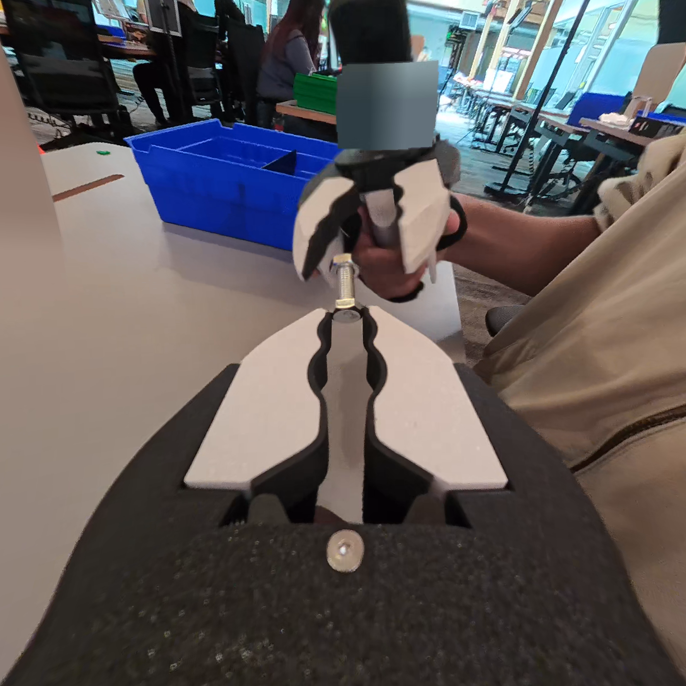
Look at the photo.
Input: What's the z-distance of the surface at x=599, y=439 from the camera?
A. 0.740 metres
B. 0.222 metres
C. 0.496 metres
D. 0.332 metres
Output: B
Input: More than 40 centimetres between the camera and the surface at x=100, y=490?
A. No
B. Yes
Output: A
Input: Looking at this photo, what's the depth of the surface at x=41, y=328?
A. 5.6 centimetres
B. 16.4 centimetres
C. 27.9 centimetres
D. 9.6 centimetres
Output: C
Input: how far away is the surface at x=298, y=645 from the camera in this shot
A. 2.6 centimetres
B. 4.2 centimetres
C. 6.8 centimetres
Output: B
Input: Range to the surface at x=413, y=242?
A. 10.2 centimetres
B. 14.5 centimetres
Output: B
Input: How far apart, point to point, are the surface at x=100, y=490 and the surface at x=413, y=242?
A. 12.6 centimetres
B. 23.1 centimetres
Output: B
